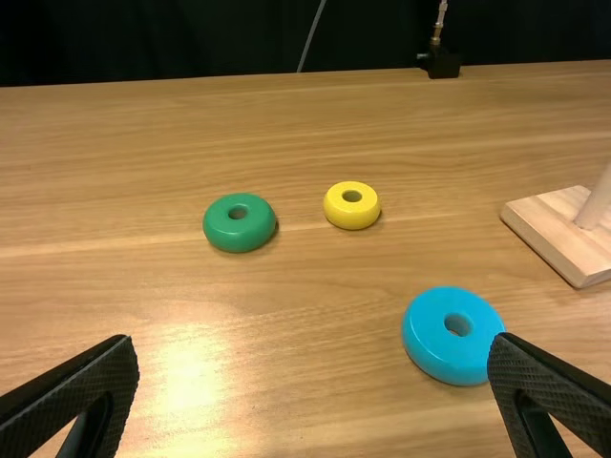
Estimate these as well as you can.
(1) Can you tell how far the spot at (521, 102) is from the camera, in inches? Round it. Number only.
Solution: 20
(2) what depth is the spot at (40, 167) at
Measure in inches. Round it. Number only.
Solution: 15
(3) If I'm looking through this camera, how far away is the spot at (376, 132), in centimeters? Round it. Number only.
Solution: 44
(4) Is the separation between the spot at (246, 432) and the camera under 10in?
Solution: yes
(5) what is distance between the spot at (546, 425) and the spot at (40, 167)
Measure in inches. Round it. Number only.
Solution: 18
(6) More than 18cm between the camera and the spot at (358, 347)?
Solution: yes
